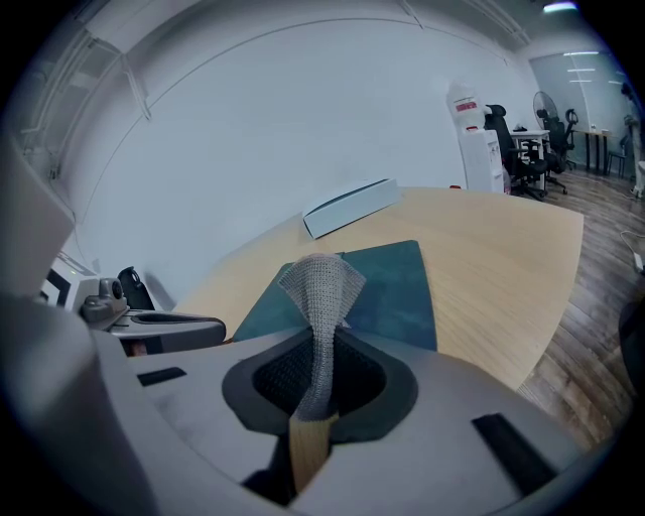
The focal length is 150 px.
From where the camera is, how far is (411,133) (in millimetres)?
881

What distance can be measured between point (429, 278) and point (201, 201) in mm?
1253

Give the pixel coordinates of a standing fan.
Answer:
(544, 104)

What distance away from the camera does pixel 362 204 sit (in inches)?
13.31

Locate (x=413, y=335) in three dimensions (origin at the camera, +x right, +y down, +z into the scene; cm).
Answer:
(5.7, 5.5, 8.4)

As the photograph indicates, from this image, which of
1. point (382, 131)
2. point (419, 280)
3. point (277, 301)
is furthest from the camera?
point (382, 131)

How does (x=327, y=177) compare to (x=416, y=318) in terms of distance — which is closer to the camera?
(x=416, y=318)

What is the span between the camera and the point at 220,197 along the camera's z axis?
33.98 inches

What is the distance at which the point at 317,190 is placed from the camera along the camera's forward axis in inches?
37.49

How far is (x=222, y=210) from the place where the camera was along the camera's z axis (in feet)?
2.940

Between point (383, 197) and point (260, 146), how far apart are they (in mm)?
885

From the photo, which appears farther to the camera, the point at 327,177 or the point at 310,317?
the point at 327,177

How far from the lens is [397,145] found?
2.975 ft

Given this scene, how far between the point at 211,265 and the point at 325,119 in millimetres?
1311

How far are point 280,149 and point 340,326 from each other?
40.92 inches

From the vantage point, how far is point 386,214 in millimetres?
312

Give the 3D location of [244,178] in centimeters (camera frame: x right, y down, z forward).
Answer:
(-52.2, -46.2, 85.1)

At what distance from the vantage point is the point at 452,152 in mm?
961
